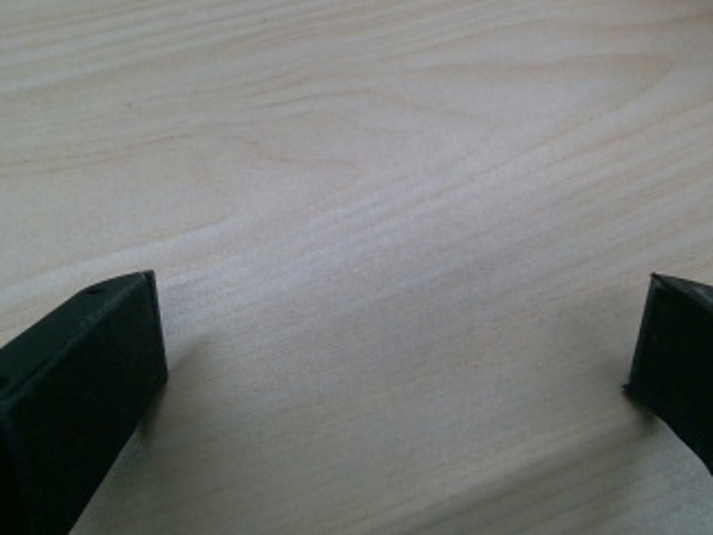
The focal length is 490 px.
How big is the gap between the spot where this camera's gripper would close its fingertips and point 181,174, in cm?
6.2

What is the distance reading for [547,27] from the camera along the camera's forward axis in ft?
0.48

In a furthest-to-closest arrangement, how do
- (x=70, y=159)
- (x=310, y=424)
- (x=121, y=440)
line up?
(x=70, y=159) → (x=310, y=424) → (x=121, y=440)

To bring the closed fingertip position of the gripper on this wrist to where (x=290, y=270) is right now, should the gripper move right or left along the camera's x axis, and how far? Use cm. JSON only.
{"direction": "left", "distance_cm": 2.4}

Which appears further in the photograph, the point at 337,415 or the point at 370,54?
the point at 370,54

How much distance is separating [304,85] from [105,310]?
89mm

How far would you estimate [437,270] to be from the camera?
110mm

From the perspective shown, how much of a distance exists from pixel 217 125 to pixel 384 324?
70mm

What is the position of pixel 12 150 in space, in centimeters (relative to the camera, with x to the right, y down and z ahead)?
(-9.0, -3.1, 12.6)

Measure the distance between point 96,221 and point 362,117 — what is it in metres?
0.07

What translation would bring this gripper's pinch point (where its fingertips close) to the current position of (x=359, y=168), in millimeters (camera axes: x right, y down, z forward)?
(-8, -33, 9)

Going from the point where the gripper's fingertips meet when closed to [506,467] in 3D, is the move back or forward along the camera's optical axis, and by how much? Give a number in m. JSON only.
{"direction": "back", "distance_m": 0.021}

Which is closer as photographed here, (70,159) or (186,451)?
(186,451)

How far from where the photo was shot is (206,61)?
0.14m

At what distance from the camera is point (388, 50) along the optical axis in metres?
0.14

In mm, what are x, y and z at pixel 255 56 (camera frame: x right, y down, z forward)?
(-30, -61, 141)

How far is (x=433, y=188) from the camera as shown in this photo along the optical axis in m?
0.12

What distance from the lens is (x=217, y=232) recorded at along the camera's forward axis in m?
0.12

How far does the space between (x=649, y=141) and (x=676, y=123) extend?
0.035ft

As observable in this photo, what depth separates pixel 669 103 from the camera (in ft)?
0.43

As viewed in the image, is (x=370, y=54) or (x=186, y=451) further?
(x=370, y=54)

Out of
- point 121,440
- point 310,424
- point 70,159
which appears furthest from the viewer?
point 70,159

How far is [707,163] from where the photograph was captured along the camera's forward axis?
0.12 meters

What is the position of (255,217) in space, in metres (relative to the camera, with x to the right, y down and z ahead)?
(-0.024, -0.012, 0.116)

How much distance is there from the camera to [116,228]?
11.5 cm

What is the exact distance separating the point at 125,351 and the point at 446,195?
7.9 centimetres

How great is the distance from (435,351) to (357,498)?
0.107ft
